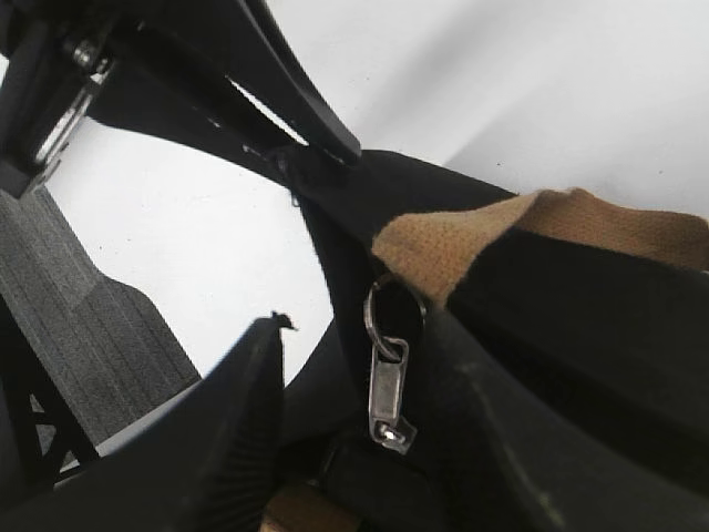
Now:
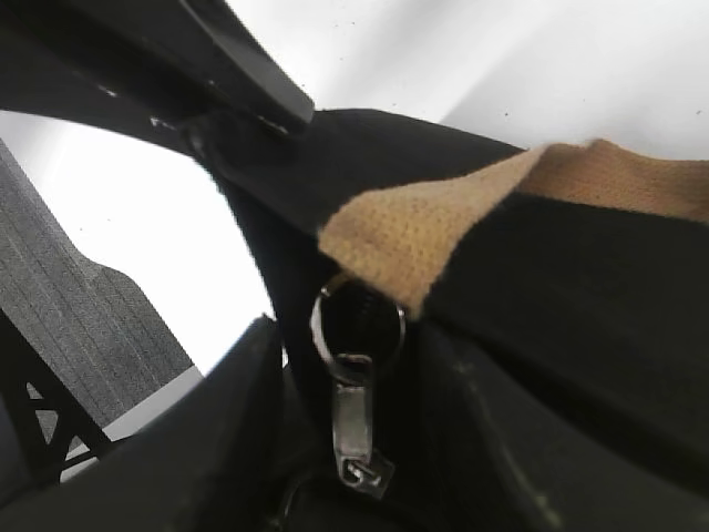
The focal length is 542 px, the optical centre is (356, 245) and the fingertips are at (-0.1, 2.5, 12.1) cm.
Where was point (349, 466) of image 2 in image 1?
[381, 426]
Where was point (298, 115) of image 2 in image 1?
[352, 151]
